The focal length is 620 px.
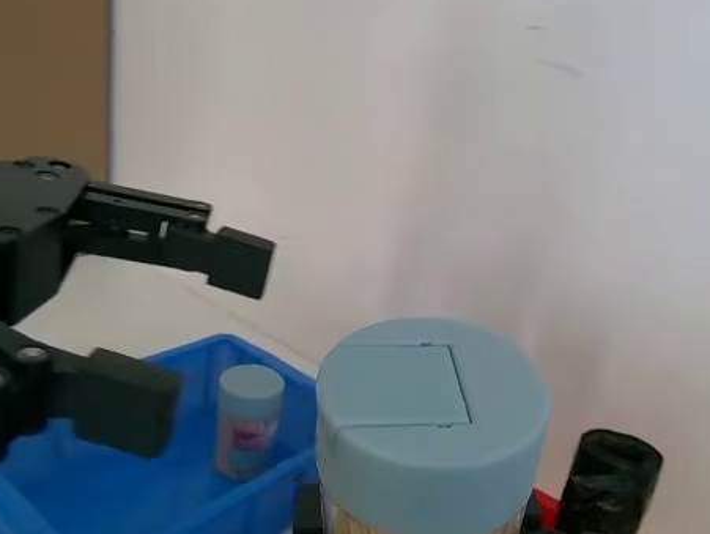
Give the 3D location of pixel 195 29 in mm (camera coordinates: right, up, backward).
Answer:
(-172, 258, -704)

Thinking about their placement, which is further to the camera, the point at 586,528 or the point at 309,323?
the point at 309,323

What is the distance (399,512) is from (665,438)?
0.420 metres

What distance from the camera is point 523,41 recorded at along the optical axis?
1.566 ft

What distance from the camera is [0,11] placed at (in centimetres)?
69.2

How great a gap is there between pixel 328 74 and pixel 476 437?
21.19 inches

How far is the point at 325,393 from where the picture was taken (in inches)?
4.59

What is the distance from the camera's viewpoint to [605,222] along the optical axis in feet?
1.498

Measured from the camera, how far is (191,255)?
0.212m

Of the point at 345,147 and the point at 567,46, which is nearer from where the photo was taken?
the point at 567,46

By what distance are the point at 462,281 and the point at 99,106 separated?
532mm

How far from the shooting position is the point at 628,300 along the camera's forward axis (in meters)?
0.453

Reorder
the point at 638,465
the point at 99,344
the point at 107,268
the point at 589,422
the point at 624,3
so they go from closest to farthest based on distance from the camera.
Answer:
1. the point at 638,465
2. the point at 624,3
3. the point at 589,422
4. the point at 99,344
5. the point at 107,268

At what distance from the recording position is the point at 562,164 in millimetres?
472

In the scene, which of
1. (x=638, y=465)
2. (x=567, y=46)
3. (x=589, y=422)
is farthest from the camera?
(x=589, y=422)

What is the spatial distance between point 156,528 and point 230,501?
0.098 m

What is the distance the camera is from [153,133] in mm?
786

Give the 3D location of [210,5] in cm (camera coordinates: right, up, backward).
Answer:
(-15.1, 27.5, -68.3)

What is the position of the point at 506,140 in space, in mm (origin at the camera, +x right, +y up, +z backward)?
(122, 101, -499)

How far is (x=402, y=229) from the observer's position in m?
0.578

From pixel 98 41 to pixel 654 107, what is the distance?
2.106ft

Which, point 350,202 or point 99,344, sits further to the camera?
point 99,344

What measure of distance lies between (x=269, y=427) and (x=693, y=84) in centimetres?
38.8
